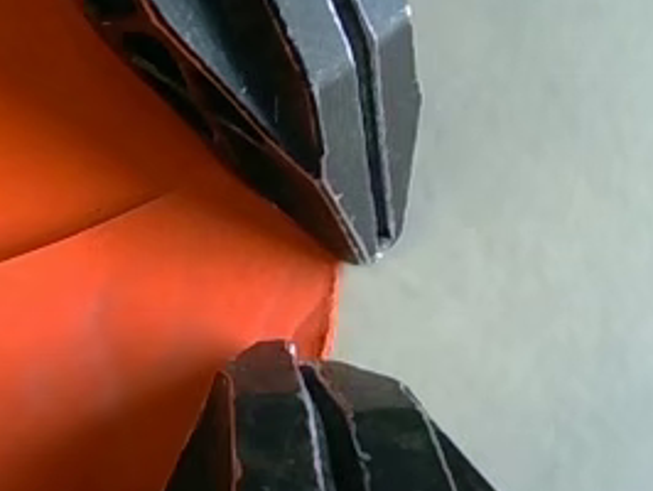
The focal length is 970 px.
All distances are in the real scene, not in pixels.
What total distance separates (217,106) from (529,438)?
0.165ft

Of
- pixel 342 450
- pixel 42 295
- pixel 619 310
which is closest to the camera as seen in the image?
pixel 342 450

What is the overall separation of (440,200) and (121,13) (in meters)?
0.047

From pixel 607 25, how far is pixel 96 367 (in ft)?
0.298

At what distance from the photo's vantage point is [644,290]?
0.123m

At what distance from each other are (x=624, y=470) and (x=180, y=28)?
2.68 inches

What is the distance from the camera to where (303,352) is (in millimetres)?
105

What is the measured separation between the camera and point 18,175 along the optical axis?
0.345ft

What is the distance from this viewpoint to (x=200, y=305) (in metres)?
0.104

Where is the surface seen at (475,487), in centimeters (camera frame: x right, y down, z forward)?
(1.1, 1.9, 7.5)

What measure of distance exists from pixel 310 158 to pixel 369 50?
1.2cm

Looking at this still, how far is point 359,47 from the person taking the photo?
99 mm

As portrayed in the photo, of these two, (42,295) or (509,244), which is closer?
(42,295)

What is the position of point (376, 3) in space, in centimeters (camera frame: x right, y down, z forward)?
(0.5, -2.4, 9.8)

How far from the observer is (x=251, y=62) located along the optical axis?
9.5cm

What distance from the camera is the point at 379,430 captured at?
7.7 cm

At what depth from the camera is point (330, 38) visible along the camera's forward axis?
0.097 meters

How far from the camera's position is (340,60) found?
97 millimetres

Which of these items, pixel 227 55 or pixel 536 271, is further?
pixel 536 271

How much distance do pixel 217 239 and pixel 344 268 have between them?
0.053 ft

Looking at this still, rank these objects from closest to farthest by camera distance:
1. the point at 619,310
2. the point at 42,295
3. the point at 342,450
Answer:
the point at 342,450 < the point at 42,295 < the point at 619,310

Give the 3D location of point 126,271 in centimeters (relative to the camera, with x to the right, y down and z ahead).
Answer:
(-2.2, 0.3, 10.3)

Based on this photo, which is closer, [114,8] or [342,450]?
[342,450]
